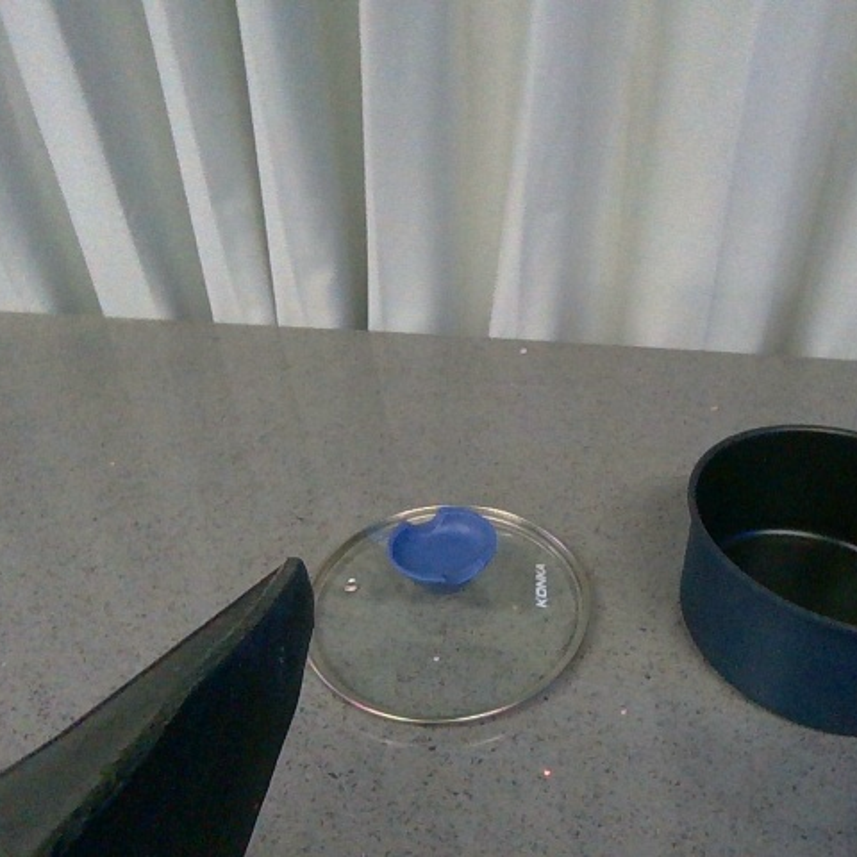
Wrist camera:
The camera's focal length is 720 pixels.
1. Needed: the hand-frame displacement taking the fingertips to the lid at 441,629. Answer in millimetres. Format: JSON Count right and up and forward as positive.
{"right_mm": -56, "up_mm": -226, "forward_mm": 218}
